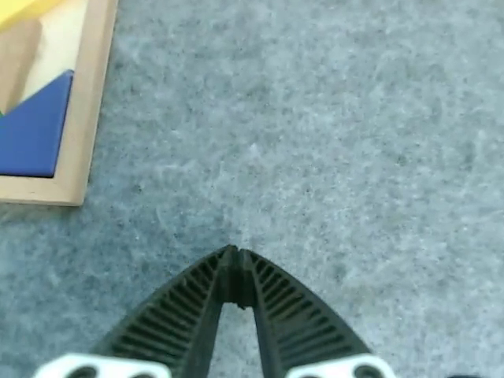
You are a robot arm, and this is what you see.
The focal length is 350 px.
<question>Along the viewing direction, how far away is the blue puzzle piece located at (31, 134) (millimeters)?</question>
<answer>144</answer>
